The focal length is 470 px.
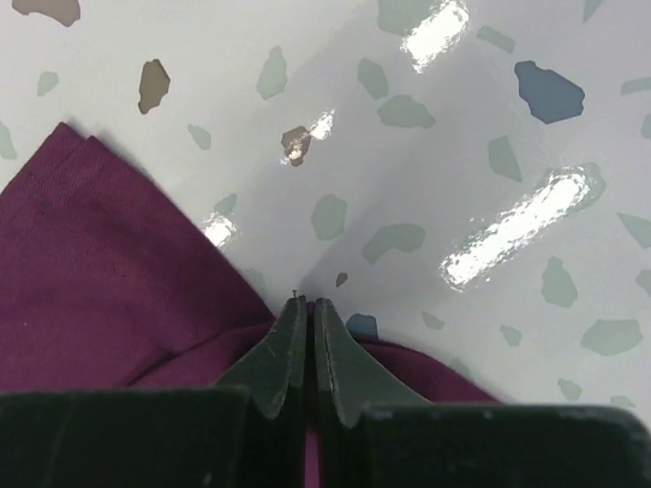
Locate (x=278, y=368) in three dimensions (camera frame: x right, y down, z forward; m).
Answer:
(-0.009, 0.024, 0.090)

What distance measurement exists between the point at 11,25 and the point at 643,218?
0.189 metres

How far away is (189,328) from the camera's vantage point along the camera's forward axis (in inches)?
5.88

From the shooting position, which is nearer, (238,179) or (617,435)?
(617,435)

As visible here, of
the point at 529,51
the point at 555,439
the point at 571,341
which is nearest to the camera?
the point at 555,439

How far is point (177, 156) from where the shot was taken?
14.0cm

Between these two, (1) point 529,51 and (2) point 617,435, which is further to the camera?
(1) point 529,51

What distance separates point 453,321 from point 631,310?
54 mm

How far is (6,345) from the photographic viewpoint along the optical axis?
15.9 centimetres

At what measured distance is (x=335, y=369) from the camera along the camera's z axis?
8.9 centimetres

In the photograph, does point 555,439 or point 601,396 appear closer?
point 555,439

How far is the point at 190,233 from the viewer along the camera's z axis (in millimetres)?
146

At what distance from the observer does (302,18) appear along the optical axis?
0.128 metres

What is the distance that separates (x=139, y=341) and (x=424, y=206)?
0.102m

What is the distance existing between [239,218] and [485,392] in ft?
0.322

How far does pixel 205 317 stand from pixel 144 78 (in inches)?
2.90

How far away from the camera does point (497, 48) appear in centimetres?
12.7

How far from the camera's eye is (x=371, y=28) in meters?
0.127

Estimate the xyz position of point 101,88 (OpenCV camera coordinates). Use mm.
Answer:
(-65, -45, 136)

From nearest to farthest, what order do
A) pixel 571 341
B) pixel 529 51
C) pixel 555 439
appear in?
pixel 555 439 < pixel 529 51 < pixel 571 341

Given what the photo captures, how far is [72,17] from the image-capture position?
13.1 centimetres

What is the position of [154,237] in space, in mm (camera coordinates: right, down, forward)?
(-53, -2, 146)

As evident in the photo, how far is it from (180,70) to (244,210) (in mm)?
44
